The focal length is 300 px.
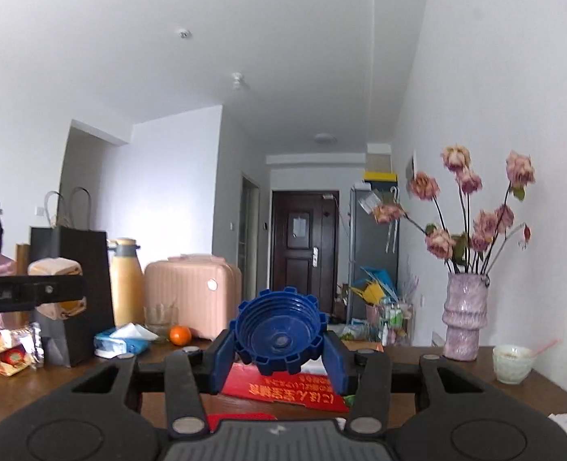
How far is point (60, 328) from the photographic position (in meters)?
0.51

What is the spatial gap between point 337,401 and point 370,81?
2.69 metres

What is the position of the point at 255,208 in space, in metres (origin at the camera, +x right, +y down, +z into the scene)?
(-0.415, -0.334, 4.561)

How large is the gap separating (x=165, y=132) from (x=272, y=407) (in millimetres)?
3594

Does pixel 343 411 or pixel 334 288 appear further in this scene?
pixel 334 288

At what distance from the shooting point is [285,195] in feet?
17.25

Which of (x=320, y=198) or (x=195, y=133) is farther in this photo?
(x=320, y=198)

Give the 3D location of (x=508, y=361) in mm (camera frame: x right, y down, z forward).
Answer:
(489, 262, 468)

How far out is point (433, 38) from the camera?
136.2cm

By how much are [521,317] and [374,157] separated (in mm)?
3554

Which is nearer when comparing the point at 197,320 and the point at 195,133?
the point at 197,320

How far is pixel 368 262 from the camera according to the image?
10.605ft

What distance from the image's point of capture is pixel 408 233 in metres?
2.68

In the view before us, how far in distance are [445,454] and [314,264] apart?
5.06 meters

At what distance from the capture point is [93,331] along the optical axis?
622mm

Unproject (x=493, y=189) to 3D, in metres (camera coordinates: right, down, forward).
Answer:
(0.756, -0.171, 0.894)

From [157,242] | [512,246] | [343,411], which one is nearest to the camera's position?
[343,411]

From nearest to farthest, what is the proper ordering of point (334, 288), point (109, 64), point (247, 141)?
1. point (109, 64)
2. point (247, 141)
3. point (334, 288)

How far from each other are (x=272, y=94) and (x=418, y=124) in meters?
1.58

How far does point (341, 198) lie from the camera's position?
5.03 metres

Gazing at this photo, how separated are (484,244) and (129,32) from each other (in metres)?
2.61

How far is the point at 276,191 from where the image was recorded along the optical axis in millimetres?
5298

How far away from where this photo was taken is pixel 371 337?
2.55 meters
